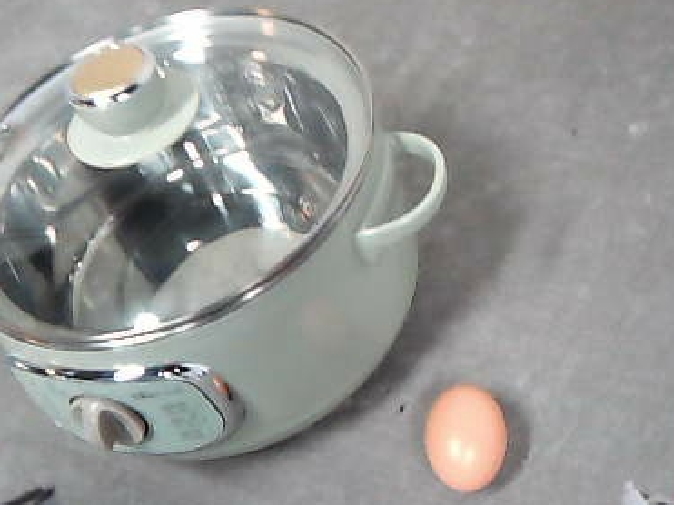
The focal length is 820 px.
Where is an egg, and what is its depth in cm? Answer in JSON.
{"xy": [467, 438], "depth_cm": 41.4}
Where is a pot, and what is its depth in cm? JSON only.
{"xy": [311, 336], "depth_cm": 40.7}
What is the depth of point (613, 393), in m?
0.45
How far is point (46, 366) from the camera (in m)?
0.39
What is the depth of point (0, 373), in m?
0.56
